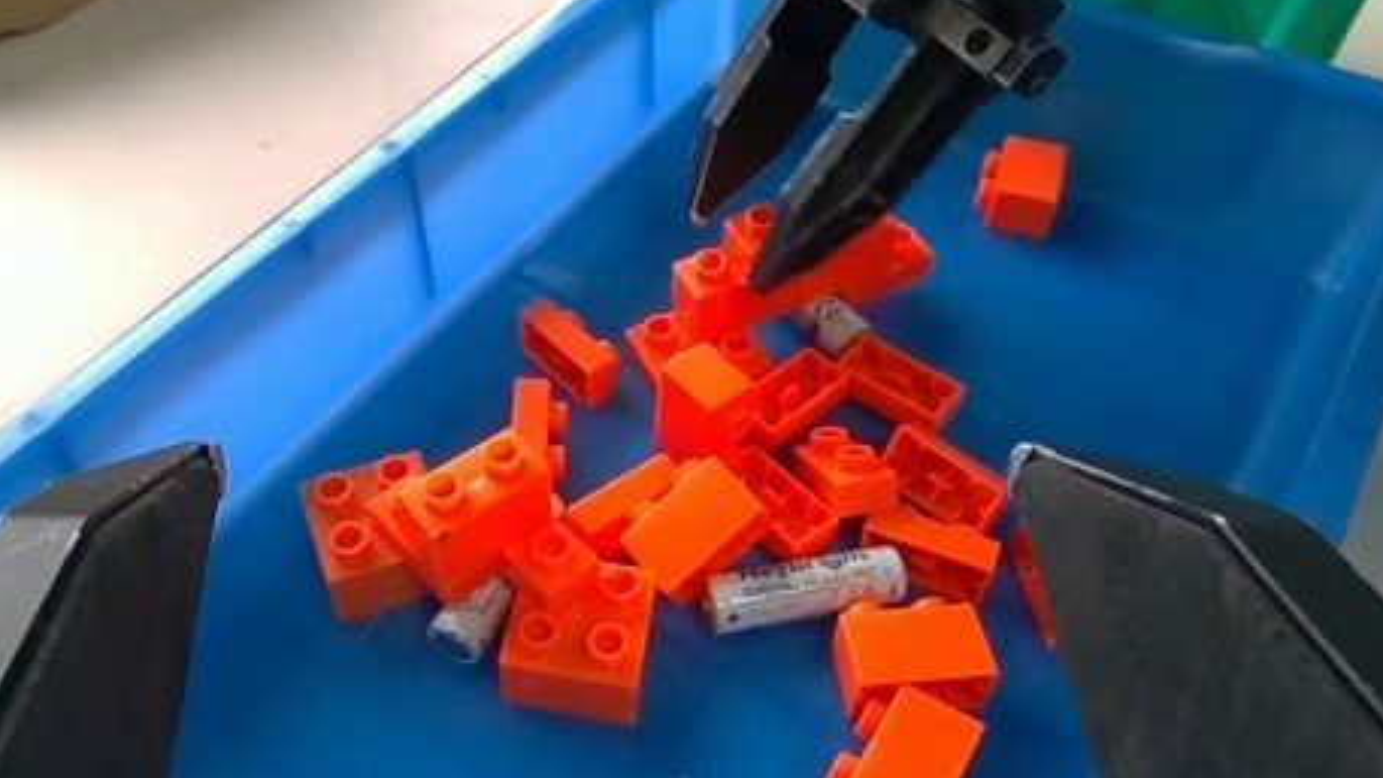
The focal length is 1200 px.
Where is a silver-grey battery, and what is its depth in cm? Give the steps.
Position in the image: (467, 631)
Endpoints: (444, 654), (499, 578)
Apparent size = sqrt((499 - 444)^2 + (654 - 578)^2) = 94 px
Physical size ≈ 2.1 cm
Depth = focal length * physical size / apparent size = 1200 * 2.1 / 94 = 26.8 cm
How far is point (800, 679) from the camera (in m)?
0.257
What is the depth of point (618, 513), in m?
0.272
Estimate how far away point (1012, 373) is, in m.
0.312
